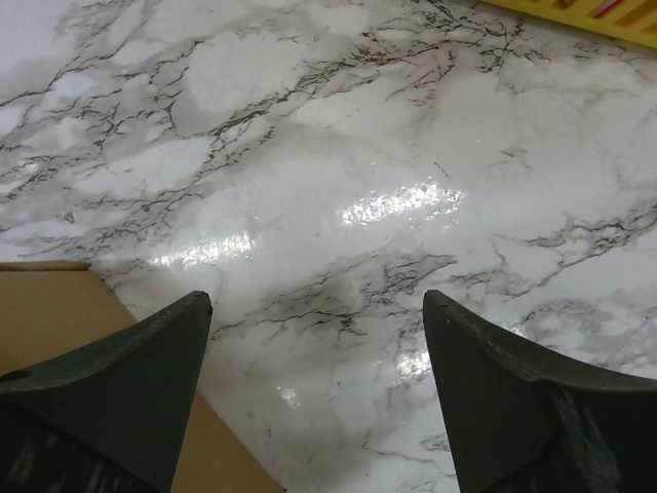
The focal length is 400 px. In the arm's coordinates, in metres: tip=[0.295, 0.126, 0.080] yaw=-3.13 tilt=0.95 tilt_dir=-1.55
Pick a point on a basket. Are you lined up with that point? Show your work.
Basket: at (626, 20)
Spot straight below the gripper: (321, 295)
Offset right in the picture ~ 0.153 m
Offset up in the picture ~ 0.134 m
Picture right, in the arm's axes = (cos(yaw), sin(yaw)) = (cos(-3.13), sin(-3.13)) = (-1.000, -0.012)
Picture up, in the arm's axes = (-sin(yaw), cos(yaw)) = (0.012, -1.000)
Move = offset right * picture right + offset up * picture up = 0.153 * (-1.000, -0.012) + 0.134 * (0.012, -1.000) = (-0.151, -0.136) m
Target = tip + move = (0.295, 0.126) + (-0.151, -0.136) = (0.144, -0.010) m
Distance to move = sqrt((-0.151)**2 + (-0.136)**2) = 0.203 m
Lined up (within 0.02 m)? 0.203 >= 0.02, so no
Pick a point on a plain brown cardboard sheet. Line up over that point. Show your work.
Plain brown cardboard sheet: at (58, 307)
Spot straight below the gripper: (321, 295)
Offset right in the picture ~ -0.109 m
Offset up in the picture ~ -0.003 m
Picture right, in the arm's axes = (cos(yaw), sin(yaw)) = (cos(-3.13), sin(-3.13)) = (-1.000, -0.012)
Picture up, in the arm's axes = (-sin(yaw), cos(yaw)) = (0.012, -1.000)
Move = offset right * picture right + offset up * picture up = -0.109 * (-1.000, -0.012) + (-0.003) * (0.012, -1.000) = (0.109, 0.004) m
Target = tip + move = (0.295, 0.126) + (0.109, 0.004) = (0.404, 0.130) m
Distance to move = sqrt(0.109**2 + 0.004**2) = 0.109 m
Lined up to begin with (within 0.02 m)? 0.109 >= 0.02, so no
